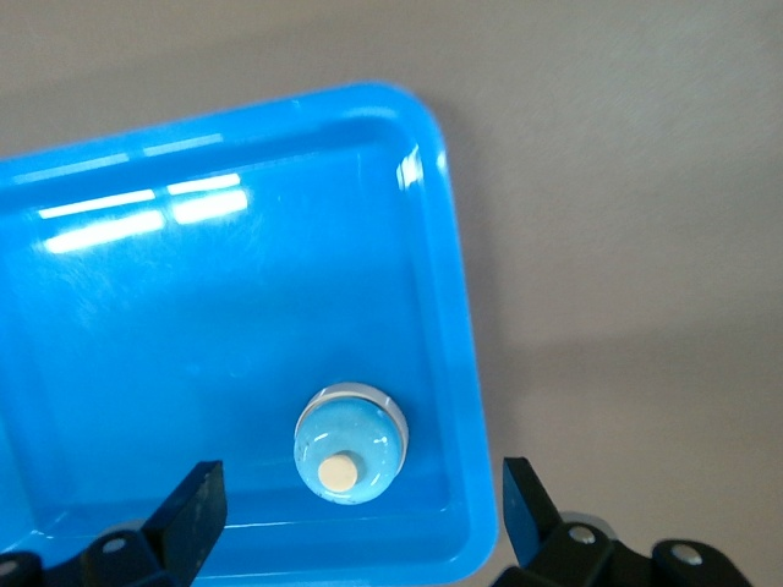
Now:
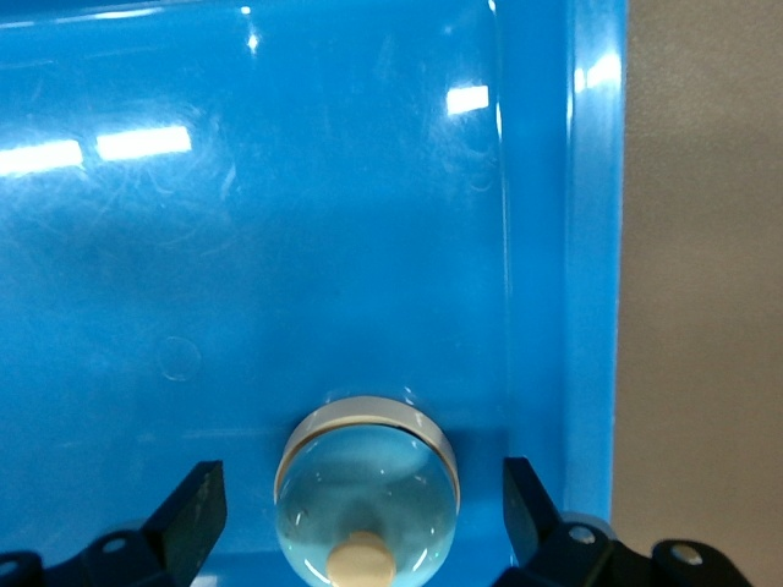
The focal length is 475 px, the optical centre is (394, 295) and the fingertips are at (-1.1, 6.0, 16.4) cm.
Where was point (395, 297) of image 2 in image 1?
[359, 320]
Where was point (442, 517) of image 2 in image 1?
[389, 452]
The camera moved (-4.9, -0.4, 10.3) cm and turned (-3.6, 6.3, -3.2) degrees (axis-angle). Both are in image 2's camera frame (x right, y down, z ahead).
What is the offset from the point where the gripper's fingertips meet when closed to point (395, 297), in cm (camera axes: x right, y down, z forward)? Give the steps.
Match in image 1: (359, 320)
Lens distortion: small
Without the rotation = (359, 320) rotated by (3.6, -6.3, 3.2) degrees = (305, 287)
Shift in x = 305 - 395 = -90 px
Pixels from centre = 305 - 394 = -89 px
Depth = (focal length * move right - pixels from centre * move ahead) / shift = (475 * (-4.9) - (-89) * 10.3) / (-90) = (-2327.5 - (-916.7)) / (-90) = -1410.8 / (-90) = 15.7 cm
Right of the camera = (x - centre x) * depth / focal length = (395 - 394) * 15.7 / 475 = 0.0 cm
Down from the camera = (y - centre y) * depth / focal length = (297 - 295) * 15.7 / 475 = 0.1 cm
Offset = (right, down, depth) - fingertips = (0.0, 0.1, 15.7) - (-1.1, 6.0, 16.4) = (1.1, -5.9, -0.7) cm
Would closing now pinch that exact spot? no
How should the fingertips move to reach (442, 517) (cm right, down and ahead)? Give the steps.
Match in image 1: (389, 452)
Lens distortion: small
Without the rotation = (389, 452) rotated by (3.6, -6.3, 3.2) degrees = (329, 419)
Shift in x = 329 - 442 = -113 px
Pixels from centre = 329 - 394 = -65 px
Depth = (focal length * move right - pixels from centre * move ahead) / shift = (475 * (-4.9) - (-65) * 10.3) / (-113) = (-2327.5 - (-669.5)) / (-113) = -1658 / (-113) = 14.7 cm
Right of the camera = (x - centre x) * depth / focal length = (442 - 394) * 14.7 / 475 = 1.5 cm
Down from the camera = (y - centre y) * depth / focal length = (517 - 295) * 14.7 / 475 = 6.9 cm
Offset = (right, down, depth) - fingertips = (1.5, 6.9, 14.7) - (-1.1, 6.0, 16.4) = (2.6, 0.9, -1.7) cm
Would closing now pinch that exact spot? maybe
